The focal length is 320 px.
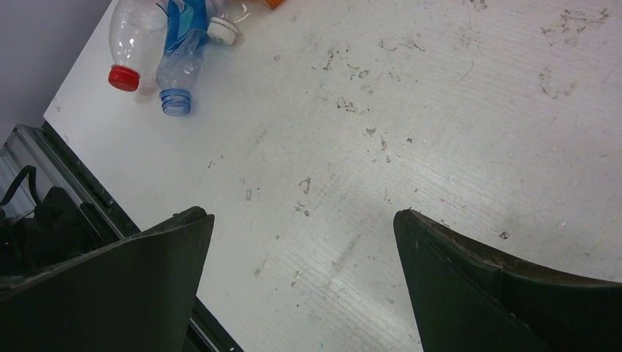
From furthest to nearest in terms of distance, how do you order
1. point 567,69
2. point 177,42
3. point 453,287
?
point 177,42
point 567,69
point 453,287

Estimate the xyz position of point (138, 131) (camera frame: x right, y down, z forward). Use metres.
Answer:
(-0.214, -0.055, 0.397)

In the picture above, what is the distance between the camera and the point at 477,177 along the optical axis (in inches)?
8.85

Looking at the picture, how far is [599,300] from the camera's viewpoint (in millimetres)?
47

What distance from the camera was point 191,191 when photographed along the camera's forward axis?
1.100ft

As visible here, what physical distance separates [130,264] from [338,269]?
189mm

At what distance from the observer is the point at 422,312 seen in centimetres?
11.8

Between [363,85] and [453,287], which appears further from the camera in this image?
[363,85]

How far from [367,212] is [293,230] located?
0.218 ft

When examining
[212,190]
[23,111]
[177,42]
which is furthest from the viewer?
[23,111]

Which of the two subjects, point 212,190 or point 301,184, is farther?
point 212,190

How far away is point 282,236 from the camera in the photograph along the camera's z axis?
278mm

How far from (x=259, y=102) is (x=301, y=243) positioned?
15.0 centimetres

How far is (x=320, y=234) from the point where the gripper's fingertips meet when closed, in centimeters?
11.9

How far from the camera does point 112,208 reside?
15.34 inches

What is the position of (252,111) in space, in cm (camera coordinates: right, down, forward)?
(-5.7, -6.5, 32.6)

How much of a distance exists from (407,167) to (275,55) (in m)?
0.183

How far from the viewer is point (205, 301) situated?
0.972ft

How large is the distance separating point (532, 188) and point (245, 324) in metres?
0.244

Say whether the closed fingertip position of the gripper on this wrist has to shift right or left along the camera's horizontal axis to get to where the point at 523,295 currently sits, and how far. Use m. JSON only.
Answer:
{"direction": "right", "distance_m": 0.046}

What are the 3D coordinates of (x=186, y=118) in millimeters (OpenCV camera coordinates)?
(-140, -66, 366)

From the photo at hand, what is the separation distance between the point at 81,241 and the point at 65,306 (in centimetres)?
38.7

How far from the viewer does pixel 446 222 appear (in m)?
0.226

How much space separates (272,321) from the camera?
0.865 ft

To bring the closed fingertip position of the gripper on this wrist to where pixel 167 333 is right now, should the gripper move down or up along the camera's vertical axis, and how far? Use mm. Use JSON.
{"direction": "down", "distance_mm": 35}

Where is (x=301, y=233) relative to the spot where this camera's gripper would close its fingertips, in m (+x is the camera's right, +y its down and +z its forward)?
(-0.003, 0.031, 0.122)

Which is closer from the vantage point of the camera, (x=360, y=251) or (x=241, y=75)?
(x=360, y=251)
